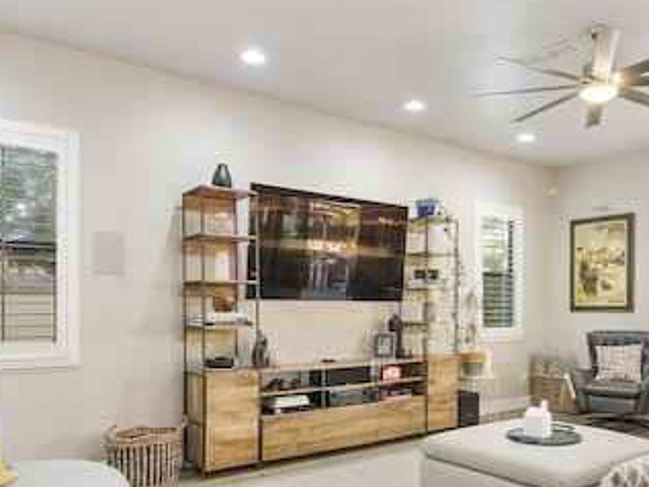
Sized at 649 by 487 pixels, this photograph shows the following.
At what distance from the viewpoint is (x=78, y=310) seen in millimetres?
4376

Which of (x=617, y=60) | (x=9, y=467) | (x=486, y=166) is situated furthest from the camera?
(x=486, y=166)

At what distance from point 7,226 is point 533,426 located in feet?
11.7

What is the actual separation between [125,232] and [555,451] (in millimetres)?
3335

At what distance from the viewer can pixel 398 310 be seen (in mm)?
5905

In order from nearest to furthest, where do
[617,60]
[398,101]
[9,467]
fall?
[9,467]
[617,60]
[398,101]

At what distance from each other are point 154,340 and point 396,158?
2911 millimetres

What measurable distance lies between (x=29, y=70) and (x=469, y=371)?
4.46m

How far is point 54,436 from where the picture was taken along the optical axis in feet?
13.8

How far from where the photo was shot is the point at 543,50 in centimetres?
400

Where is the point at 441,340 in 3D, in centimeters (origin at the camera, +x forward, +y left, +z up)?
(616, -126, -104)

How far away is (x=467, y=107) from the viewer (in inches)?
206

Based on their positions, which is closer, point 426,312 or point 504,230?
point 426,312

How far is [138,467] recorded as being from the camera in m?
4.07

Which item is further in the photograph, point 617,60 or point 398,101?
point 398,101

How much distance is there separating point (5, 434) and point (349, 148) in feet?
11.7

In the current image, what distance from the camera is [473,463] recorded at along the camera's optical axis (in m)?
3.16

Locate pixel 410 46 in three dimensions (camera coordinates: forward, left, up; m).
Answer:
(4.11, -0.61, 1.30)

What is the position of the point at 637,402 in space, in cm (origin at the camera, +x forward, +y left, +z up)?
(522, -302, -152)

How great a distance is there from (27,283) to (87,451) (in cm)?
121

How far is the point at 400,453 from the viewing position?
15.8 ft

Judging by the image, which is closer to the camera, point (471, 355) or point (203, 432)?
point (203, 432)

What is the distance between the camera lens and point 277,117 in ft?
17.7
